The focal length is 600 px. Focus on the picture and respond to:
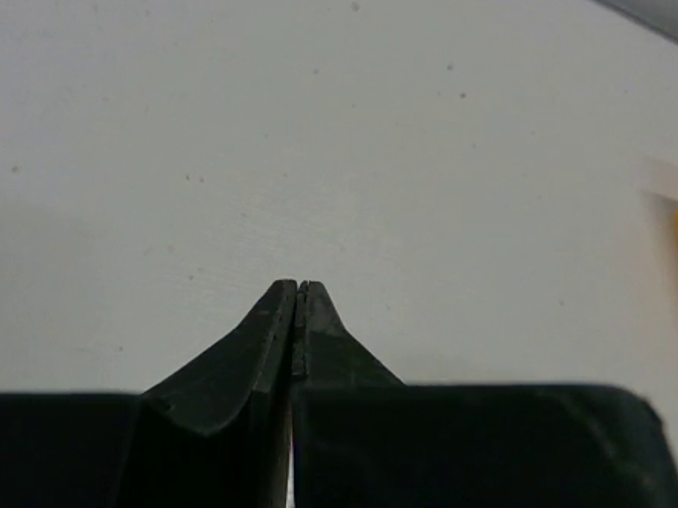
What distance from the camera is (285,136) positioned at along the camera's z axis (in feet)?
1.18

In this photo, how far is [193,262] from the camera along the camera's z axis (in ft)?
0.99

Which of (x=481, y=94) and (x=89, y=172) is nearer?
(x=89, y=172)

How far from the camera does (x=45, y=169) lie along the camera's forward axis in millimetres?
284

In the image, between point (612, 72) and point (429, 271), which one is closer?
point (429, 271)

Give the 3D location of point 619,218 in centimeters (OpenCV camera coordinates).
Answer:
(22.5, -2.9, 48.6)

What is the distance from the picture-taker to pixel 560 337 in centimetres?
40.6

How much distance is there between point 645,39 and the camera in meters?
0.62

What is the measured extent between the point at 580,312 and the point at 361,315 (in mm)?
177

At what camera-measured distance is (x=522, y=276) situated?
0.41 metres

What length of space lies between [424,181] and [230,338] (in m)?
0.31

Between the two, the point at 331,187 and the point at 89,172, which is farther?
the point at 331,187

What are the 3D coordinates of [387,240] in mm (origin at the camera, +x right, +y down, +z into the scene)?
(30, -8, 368)

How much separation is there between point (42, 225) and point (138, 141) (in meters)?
0.07

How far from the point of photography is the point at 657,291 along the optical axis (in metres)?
0.47

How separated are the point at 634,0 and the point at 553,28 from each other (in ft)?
0.59

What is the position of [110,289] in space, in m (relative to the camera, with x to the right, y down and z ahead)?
(-0.108, 0.017, 0.279)

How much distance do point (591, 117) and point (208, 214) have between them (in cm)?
36.8

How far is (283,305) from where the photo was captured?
123 millimetres

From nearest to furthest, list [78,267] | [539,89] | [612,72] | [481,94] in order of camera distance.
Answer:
[78,267] → [481,94] → [539,89] → [612,72]

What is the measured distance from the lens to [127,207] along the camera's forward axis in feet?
0.98

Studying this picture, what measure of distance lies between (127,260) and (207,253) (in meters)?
0.04

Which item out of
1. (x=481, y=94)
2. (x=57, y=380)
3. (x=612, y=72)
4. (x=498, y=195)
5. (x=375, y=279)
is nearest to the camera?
(x=57, y=380)
